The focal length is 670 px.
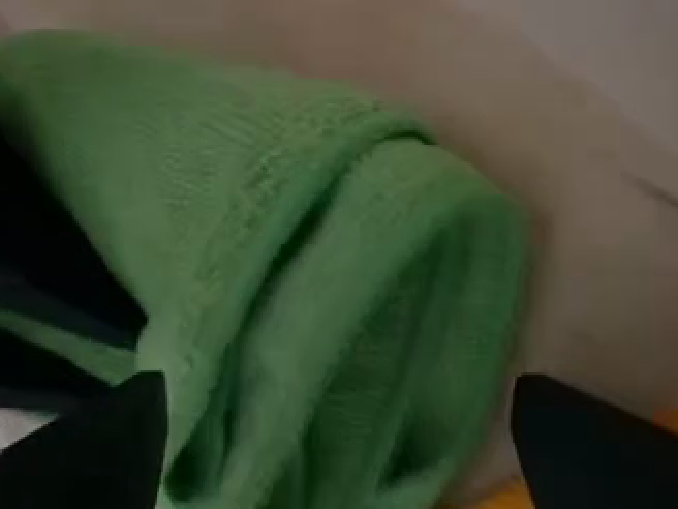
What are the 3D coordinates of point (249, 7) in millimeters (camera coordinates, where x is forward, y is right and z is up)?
(148, -20, 54)

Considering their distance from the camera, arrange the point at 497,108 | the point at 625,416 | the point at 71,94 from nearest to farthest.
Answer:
the point at 625,416
the point at 497,108
the point at 71,94

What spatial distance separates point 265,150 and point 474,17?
4.1 centimetres

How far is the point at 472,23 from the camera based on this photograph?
0.12 metres

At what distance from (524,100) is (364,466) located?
0.07 meters

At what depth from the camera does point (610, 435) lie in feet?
0.27

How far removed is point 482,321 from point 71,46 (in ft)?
0.37

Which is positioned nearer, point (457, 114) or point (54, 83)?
point (457, 114)

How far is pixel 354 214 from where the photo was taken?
107 millimetres

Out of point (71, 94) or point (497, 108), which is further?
point (71, 94)

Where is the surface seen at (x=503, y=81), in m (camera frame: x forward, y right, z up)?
(0.114, 0.027, 0.028)

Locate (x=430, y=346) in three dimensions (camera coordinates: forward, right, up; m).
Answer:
(0.119, 0.016, -0.016)

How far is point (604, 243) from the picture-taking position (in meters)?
0.11

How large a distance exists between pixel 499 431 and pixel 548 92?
2.32 inches

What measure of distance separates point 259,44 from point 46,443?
0.332 ft

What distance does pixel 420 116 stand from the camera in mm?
124

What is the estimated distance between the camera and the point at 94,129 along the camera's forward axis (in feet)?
0.46

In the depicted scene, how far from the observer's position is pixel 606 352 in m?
0.11

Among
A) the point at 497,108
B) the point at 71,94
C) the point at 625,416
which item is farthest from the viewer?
the point at 71,94

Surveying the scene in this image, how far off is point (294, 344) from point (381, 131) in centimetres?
3.8

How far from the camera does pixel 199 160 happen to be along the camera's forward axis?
121 millimetres

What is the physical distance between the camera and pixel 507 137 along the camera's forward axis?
11.5 centimetres
